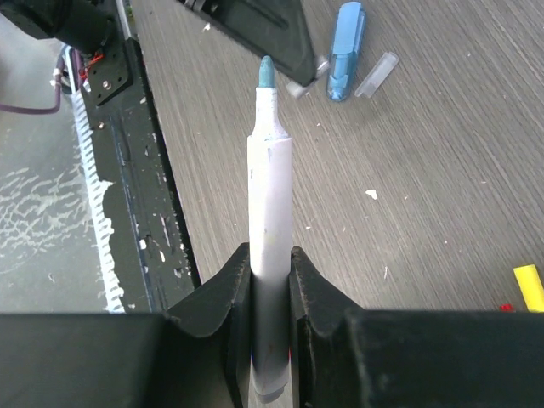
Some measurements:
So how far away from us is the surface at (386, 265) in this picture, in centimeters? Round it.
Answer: 29 cm
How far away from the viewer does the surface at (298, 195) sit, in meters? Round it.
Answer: 0.34 m
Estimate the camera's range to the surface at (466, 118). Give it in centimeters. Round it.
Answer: 28 cm
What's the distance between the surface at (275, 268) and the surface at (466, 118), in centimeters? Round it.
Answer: 24 cm
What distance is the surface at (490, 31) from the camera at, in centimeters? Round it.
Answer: 28 cm
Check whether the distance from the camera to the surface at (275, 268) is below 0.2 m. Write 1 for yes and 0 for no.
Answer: 1
